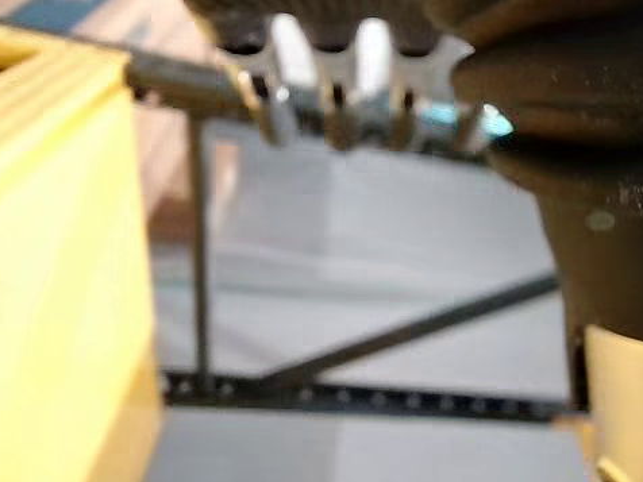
**How much further from the camera does the point at x=41, y=285 appear to be than the point at x=513, y=107? Round it.**
about 7 in

**Identify the one closer to the camera: the point at x=613, y=311 or the point at x=362, y=403.**
the point at x=613, y=311

**Which object has the greater depth, the point at x=139, y=370 or the point at x=472, y=46?**
the point at x=139, y=370

**From where this photo was taken, how far away is the point at x=572, y=11? Round it.**
about 2 in

